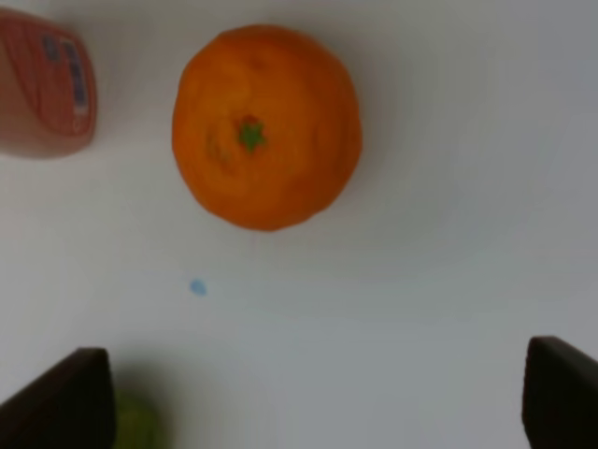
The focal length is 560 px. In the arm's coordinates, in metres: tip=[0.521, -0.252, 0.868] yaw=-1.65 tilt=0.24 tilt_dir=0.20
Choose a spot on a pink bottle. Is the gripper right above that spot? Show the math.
Pink bottle: pixel (47, 72)
Spot straight below the gripper: (328, 248)
Gap right in the image ≈ -0.103 m
Gap up in the image ≈ 0.074 m
Image right, in the arm's axes = (cos(yaw), sin(yaw)) = (cos(-1.65), sin(-1.65)) = (-0.079, -0.997)
Image up, in the arm's axes = (-sin(yaw), cos(yaw)) = (0.997, -0.079)
Move = gap right × image right + gap up × image up = -0.103 × (-0.079, -0.997) + 0.074 × (0.997, -0.079) = (0.082, 0.097) m
Goal = tip + move = (0.521, -0.252) + (0.082, 0.097) = (0.603, -0.155) m
Distance to move = √(0.082² + 0.097²) = 0.127 m
Lined up (within 0.02 m)? 0.127 ≥ 0.02, so no
